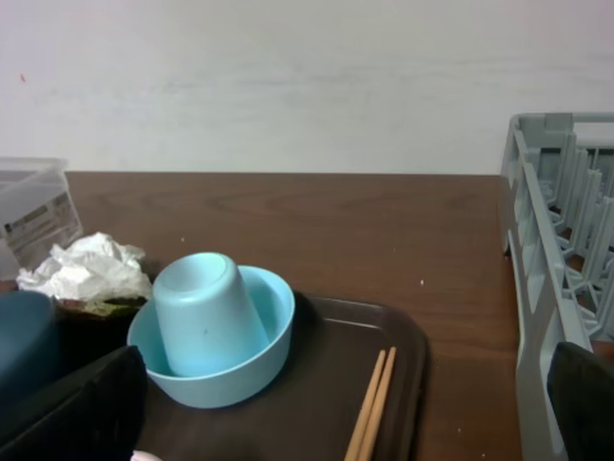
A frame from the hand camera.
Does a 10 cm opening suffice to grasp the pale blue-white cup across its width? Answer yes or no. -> yes
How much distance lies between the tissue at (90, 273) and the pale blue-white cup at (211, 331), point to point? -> approx. 20.1 cm
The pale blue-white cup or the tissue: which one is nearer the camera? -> the pale blue-white cup
